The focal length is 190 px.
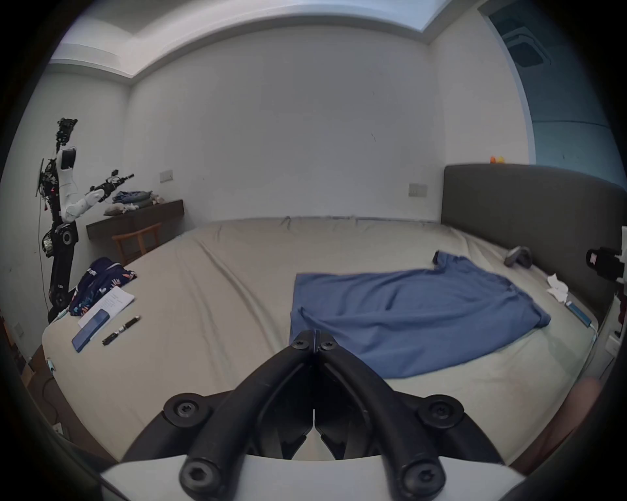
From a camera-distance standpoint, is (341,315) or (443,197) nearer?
(341,315)

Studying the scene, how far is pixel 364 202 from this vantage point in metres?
1.34

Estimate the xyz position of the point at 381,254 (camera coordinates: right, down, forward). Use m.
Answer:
(0.261, 0.013, 0.685)

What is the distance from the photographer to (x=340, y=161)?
4.083ft

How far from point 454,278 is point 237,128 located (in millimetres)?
1601

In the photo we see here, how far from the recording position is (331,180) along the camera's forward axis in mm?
1292

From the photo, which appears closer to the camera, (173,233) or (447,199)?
(447,199)

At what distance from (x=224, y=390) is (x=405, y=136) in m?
1.67

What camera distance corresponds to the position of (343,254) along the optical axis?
2.292 feet

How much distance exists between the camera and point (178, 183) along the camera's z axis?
1.27 meters

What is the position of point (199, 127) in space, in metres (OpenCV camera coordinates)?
(-0.940, -1.017, 1.114)

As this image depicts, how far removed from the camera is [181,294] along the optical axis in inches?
16.81

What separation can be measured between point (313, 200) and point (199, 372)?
1.27m

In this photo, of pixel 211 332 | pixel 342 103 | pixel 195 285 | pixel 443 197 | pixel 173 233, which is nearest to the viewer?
pixel 211 332

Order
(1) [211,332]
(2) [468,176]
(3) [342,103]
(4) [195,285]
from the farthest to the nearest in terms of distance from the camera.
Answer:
(3) [342,103] → (2) [468,176] → (4) [195,285] → (1) [211,332]

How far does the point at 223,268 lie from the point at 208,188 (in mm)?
1071

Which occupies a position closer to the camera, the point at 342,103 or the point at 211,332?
the point at 211,332

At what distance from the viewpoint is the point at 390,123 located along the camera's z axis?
112.1cm

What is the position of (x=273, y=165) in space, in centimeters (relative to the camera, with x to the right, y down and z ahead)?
(-29.9, -63.5, 125.4)

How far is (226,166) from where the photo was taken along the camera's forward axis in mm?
1246

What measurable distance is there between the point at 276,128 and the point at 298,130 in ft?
0.56

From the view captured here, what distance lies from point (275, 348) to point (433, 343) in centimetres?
28.7

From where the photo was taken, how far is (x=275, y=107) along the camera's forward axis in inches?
43.01
